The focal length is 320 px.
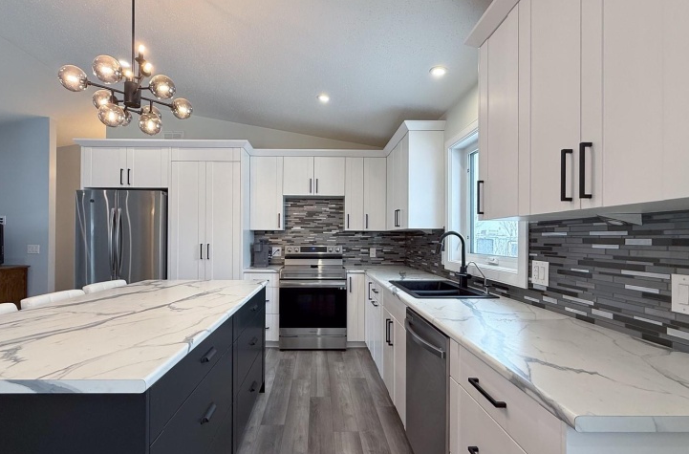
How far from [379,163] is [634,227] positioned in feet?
9.81

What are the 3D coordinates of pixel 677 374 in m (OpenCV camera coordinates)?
(0.83, 0.37, 0.86)

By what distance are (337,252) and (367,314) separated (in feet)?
3.29

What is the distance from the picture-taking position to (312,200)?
4.19 metres

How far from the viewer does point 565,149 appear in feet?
3.52

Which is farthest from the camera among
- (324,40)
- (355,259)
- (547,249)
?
(355,259)

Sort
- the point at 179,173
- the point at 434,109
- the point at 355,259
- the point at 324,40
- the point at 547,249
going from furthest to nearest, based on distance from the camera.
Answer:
1. the point at 355,259
2. the point at 179,173
3. the point at 434,109
4. the point at 324,40
5. the point at 547,249

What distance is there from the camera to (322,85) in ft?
9.32

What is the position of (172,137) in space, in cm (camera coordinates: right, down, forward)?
(-219, -113, 394)

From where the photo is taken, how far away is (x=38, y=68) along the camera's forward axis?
3.18m

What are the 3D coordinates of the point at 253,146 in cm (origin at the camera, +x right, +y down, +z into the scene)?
(-126, -109, 433)

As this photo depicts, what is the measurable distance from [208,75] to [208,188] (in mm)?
1188

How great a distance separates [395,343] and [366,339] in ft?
4.55

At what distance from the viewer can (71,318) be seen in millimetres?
1211

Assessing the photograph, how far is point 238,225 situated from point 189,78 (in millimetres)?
1551

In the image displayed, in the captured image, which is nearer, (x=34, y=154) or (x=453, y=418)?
(x=453, y=418)

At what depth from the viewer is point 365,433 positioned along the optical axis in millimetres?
2030

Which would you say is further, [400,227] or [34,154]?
[34,154]

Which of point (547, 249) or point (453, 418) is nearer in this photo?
point (453, 418)

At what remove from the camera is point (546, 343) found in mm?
1084

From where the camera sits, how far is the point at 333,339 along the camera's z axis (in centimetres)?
349

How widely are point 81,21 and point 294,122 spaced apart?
2115 mm

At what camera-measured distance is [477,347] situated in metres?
1.04
